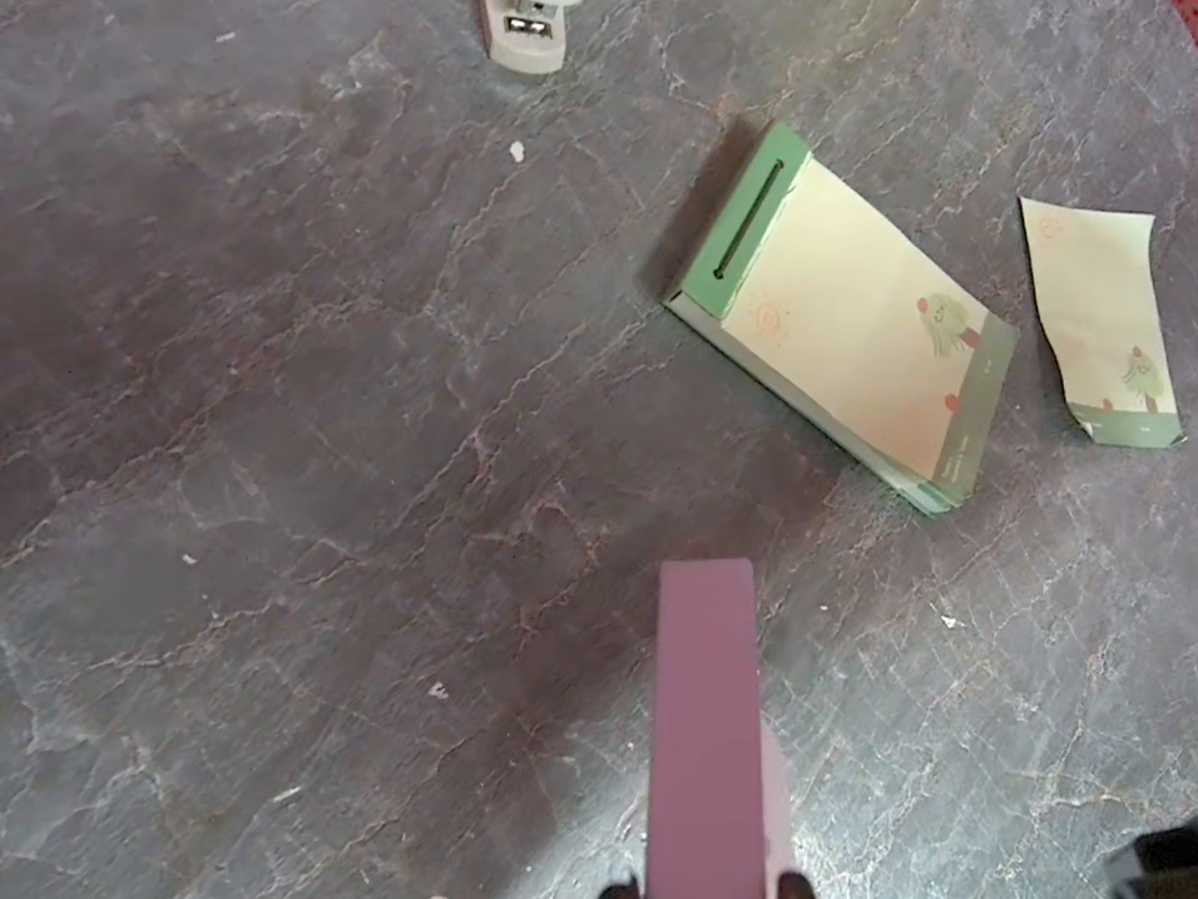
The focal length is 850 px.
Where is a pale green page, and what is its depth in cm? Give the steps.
Position in the image: (849, 311)
Endpoints: (763, 240), (958, 396)
Size in the image = sqrt((958 - 763)**2 + (396 - 240)**2) = 250 px
Real size ~ 10.4 cm
Depth = focal length * real size / size in the image = 850 * 10.4 / 250 = 35.4 cm
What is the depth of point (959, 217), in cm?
40.9
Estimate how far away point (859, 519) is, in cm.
34.7
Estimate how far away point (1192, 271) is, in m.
0.48
